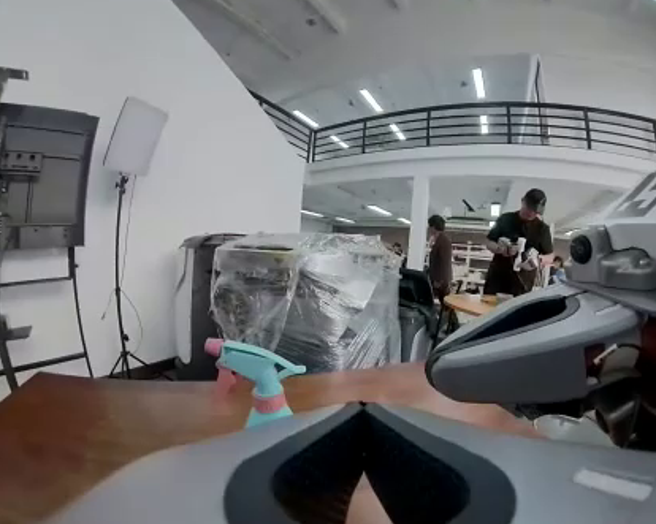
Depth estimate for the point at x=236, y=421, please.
0.33 m
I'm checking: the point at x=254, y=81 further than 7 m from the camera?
no
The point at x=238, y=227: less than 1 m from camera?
no
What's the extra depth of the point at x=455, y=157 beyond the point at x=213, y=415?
2.98 m
